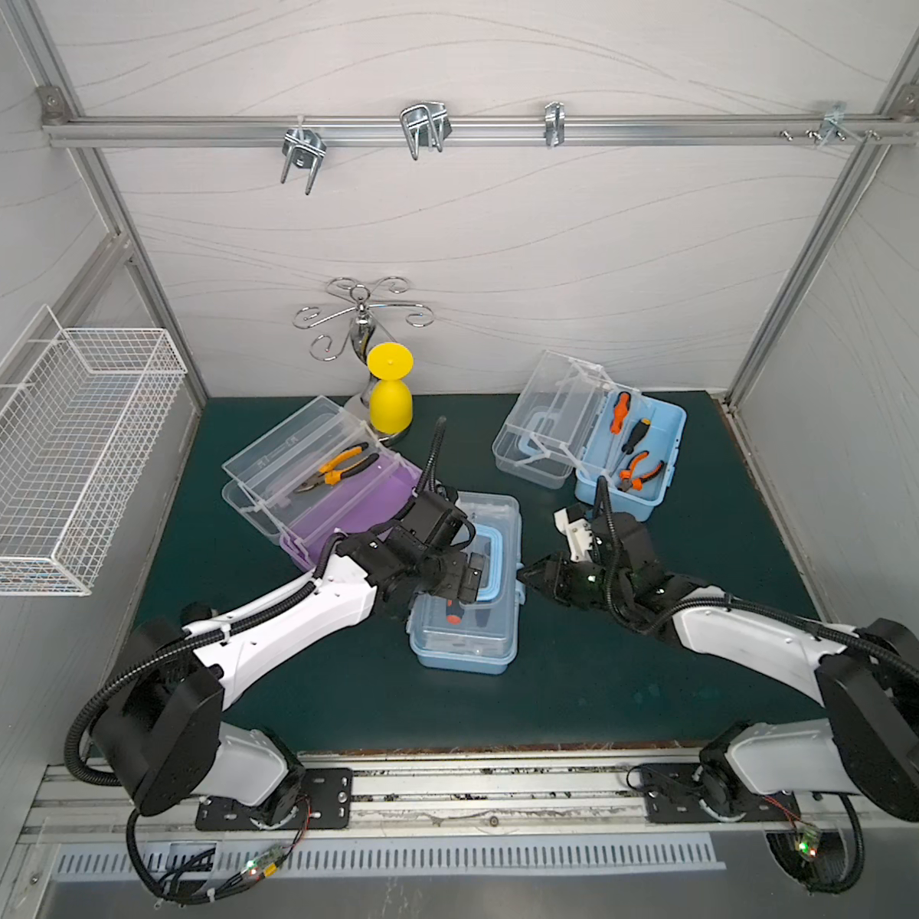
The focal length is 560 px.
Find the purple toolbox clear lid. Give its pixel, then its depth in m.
(308, 462), 0.988 m
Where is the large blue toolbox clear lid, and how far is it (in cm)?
(446, 634), 80.5 cm
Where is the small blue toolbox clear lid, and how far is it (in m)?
(549, 435), 1.039 m
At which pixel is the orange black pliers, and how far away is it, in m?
(341, 466), 1.009 m
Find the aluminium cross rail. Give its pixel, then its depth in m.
(62, 129), 0.783 m
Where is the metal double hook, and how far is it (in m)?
(426, 125), 0.786 m
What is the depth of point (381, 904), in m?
0.676
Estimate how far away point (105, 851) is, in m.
0.708
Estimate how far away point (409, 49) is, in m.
0.767
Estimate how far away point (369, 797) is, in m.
0.759
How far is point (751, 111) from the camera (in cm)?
83.0
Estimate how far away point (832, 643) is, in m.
0.485
